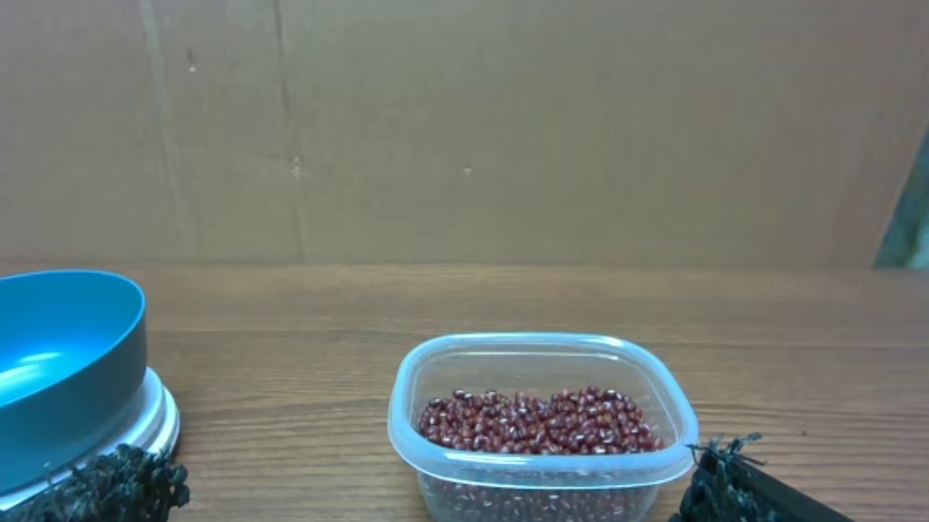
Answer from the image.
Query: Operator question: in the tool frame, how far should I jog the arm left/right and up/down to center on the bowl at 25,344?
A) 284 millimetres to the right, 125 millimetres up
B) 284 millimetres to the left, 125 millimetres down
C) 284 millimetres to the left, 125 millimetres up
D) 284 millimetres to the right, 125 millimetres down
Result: B) 284 millimetres to the left, 125 millimetres down
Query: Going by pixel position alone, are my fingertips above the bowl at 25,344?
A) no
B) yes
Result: A) no
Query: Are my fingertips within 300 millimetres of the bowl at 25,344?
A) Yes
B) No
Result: B) No
